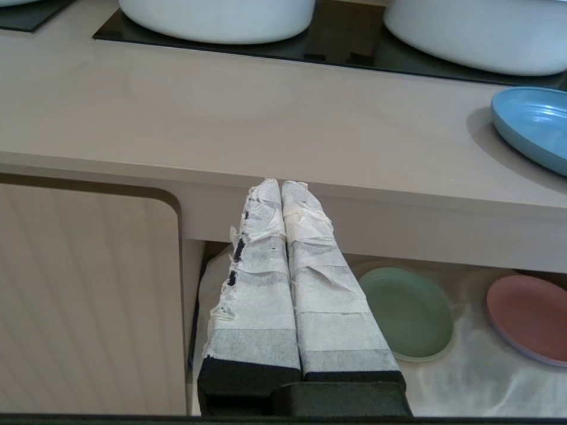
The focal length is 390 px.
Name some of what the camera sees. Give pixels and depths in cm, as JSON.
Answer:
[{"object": "ribbed cabinet door", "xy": [23, 294], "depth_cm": 46.2}]

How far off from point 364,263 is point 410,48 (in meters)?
0.437

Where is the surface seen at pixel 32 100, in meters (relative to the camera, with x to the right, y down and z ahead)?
(-0.269, -0.121, 0.390)

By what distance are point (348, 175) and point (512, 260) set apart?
233 millimetres

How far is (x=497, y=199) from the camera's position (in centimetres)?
38.6

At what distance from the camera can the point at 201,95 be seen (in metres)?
0.450

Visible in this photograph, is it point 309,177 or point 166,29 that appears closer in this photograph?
point 309,177

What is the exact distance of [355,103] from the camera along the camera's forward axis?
0.493m

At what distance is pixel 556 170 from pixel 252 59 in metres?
0.391

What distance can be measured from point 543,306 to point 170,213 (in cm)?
83.3

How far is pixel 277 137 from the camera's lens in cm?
40.6

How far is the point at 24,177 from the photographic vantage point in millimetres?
349

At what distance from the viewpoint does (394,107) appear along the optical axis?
501 millimetres

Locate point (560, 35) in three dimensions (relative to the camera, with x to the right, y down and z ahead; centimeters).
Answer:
(39.4, -25.3, 59.1)

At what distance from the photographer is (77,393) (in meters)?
0.671

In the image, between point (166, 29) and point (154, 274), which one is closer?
point (154, 274)

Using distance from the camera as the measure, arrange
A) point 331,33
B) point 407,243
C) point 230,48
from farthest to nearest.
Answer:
point 331,33 → point 230,48 → point 407,243

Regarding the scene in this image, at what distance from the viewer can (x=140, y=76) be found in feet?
1.520
